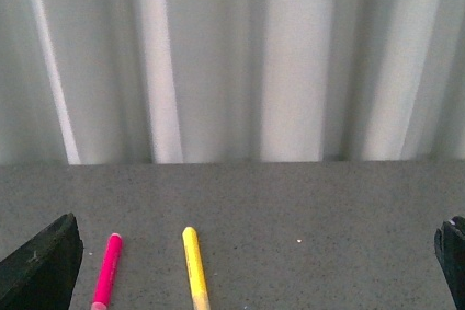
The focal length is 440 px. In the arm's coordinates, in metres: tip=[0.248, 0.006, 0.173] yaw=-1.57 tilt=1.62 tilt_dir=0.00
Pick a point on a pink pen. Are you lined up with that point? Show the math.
Pink pen: pixel (104, 284)
Going straight down, the gripper lands: below the picture
Gap right in the picture ≈ -0.131 m
Gap up in the picture ≈ 0.245 m
Picture right, in the arm's axes = (cos(yaw), sin(yaw)) = (cos(-1.57), sin(-1.57)) = (0.001, -1.000)
Picture up, in the arm's axes = (-sin(yaw), cos(yaw)) = (1.000, 0.001)
Move = gap right × picture right + gap up × picture up = -0.131 × (0.001, -1.000) + 0.245 × (1.000, 0.001) = (0.245, 0.131) m
New position = tip + move = (0.248, 0.006) + (0.245, 0.131) = (0.493, 0.137) m
Length of the move = √(0.245² + 0.131²) = 0.278 m
Lined up (within 0.02 m)? 0.278 ≥ 0.02, so no
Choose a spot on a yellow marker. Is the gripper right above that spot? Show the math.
Yellow marker: pixel (197, 282)
Going straight down, the gripper lands: below the picture
Gap right in the picture ≈ -0.035 m
Gap up in the picture ≈ 0.247 m
Picture right, in the arm's axes = (cos(yaw), sin(yaw)) = (cos(-1.57), sin(-1.57)) = (0.001, -1.000)
Picture up, in the arm's axes = (-sin(yaw), cos(yaw)) = (1.000, 0.001)
Move = gap right × picture right + gap up × picture up = -0.035 × (0.001, -1.000) + 0.247 × (1.000, 0.001) = (0.247, 0.035) m
New position = tip + move = (0.248, 0.006) + (0.247, 0.035) = (0.495, 0.041) m
Length of the move = √(0.247² + 0.035²) = 0.249 m
Lined up (within 0.02 m)? 0.249 ≥ 0.02, so no
